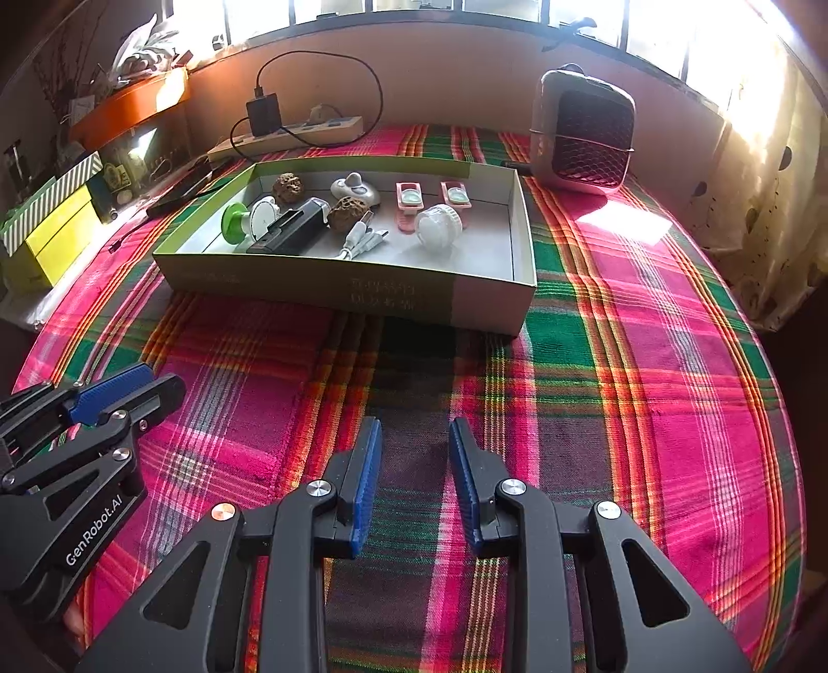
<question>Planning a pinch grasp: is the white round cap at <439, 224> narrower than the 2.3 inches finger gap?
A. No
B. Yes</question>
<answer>B</answer>
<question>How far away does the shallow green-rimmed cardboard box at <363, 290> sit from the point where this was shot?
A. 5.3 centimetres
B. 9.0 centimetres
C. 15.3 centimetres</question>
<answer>C</answer>
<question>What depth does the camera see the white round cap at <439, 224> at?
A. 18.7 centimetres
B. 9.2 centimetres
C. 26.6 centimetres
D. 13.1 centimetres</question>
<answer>A</answer>
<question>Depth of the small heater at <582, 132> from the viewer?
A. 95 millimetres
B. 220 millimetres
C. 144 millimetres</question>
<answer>B</answer>
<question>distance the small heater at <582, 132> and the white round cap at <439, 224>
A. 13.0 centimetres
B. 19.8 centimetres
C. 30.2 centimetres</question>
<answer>B</answer>
